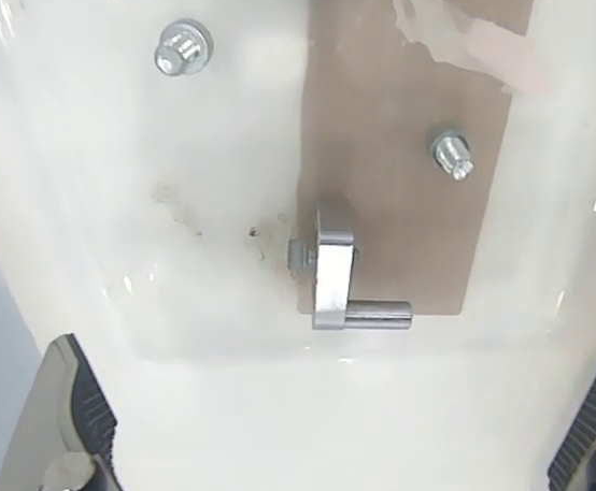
**Question:** Straight-line distance, the pin at pixel column 337, row 282 to the point at column 414, row 277? No need to be exact. Tell me briefly.
**Answer:** It comes to 4 centimetres.

**Question:** Not the pixel distance, the real one: how far is the brown sheet at pixel column 423, row 83 from the point at column 198, row 164? No need to be exact. Tell me briefly.
**Answer:** They're about 7 centimetres apart.

**Question:** What is the depth value of the brown sheet at pixel column 423, row 83? No need to be exact. Tell me briefly.
**Answer:** Approximately 15 centimetres.

**Question:** In terms of distance to the camera, which is greater: the pin at pixel column 337, row 282 or the point at column 137, row 301? Tell me briefly.
**Answer:** That would be the point at column 137, row 301.

**Question:** The point at column 415, row 200 — depth? No need to be exact. Tell me briefly.
**Answer:** The depth is 17 centimetres.

**Question:** Quick one: the point at column 198, row 164 nearer the lens than the point at column 82, row 430?
**Answer:** no

**Question:** How far away from the viewer does the point at column 377, row 96 sit? No need to be exact. Tell me briefly.
**Answer:** Somewhere near 15 centimetres.

**Question:** From this vantage point, how far off is the point at column 414, row 277? No need to be exact. Tell me briefly.
**Answer:** Depth: 18 centimetres.

